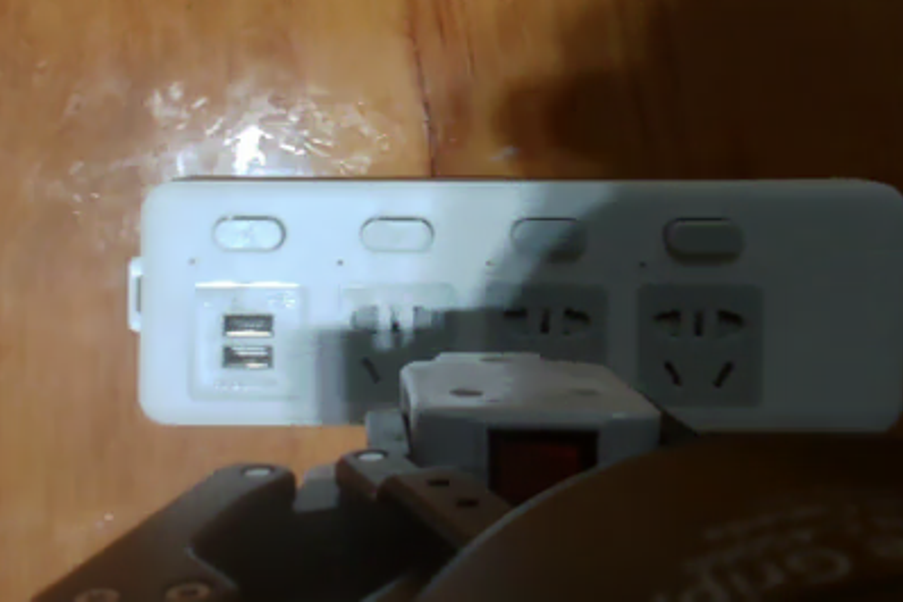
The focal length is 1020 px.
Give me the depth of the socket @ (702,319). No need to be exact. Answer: It's roughly 0.29 metres from the lens.
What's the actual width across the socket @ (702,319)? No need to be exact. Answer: 0.03 metres wide.
